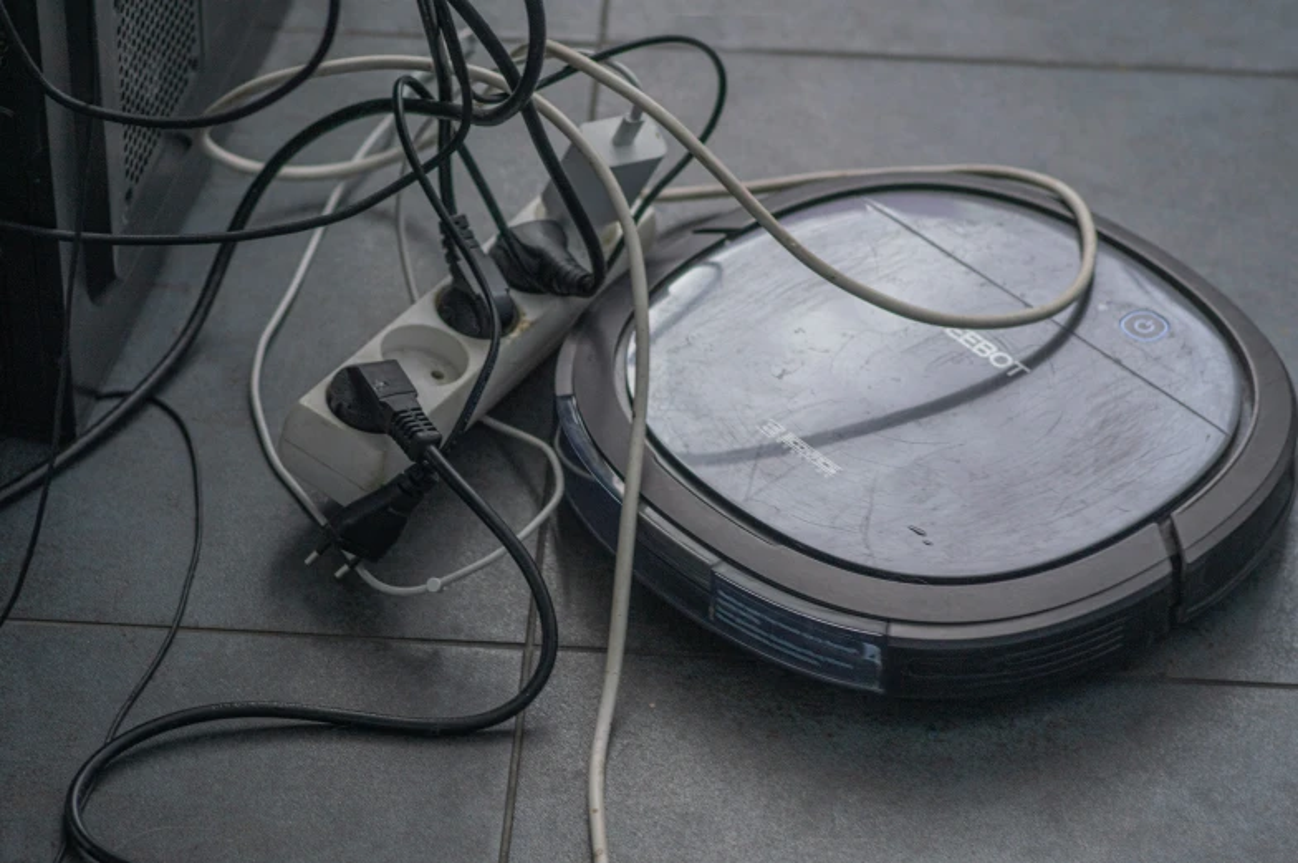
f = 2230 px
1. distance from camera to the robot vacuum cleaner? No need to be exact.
From the lens, the robot vacuum cleaner is about 106 cm away.
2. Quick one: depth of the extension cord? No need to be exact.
The distance between the lens and the extension cord is 108 cm.
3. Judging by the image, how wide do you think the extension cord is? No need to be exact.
The breadth of the extension cord is about 6 cm.
